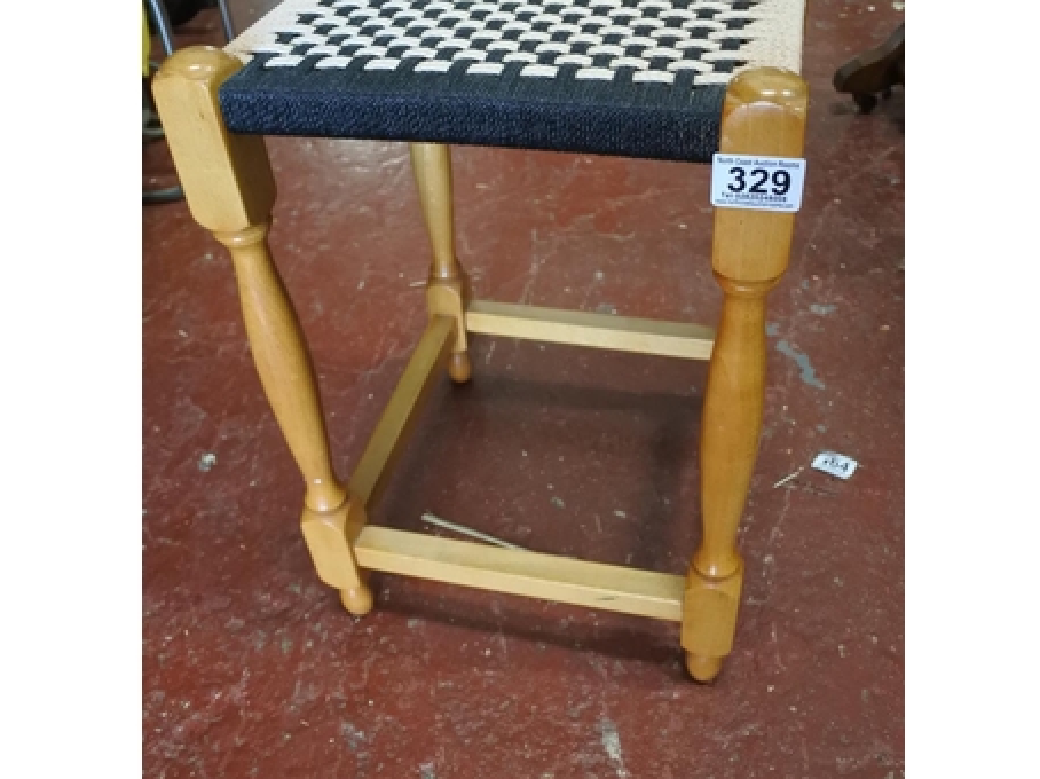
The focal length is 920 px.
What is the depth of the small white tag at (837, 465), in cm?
96.2
